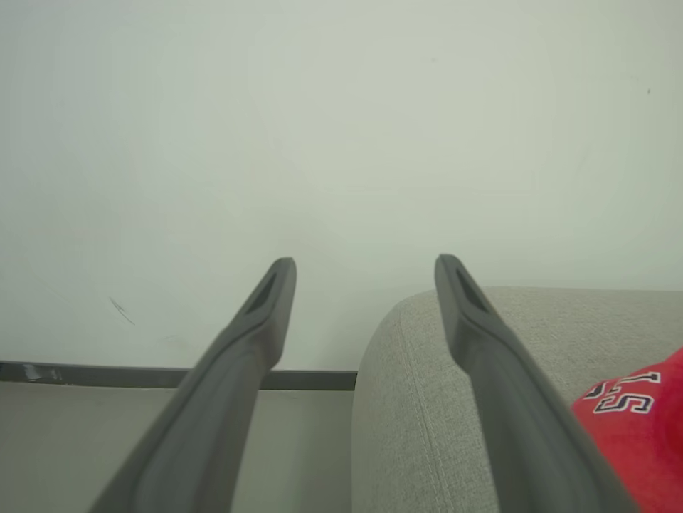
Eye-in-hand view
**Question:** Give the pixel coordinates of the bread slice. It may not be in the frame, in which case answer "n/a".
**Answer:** n/a

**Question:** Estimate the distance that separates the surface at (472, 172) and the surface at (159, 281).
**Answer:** 59.4 cm

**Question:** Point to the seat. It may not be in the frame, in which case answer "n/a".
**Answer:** (432, 398)

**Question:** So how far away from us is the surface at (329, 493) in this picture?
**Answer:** 55.3 cm

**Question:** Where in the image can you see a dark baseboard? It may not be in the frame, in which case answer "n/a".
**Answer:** (105, 373)

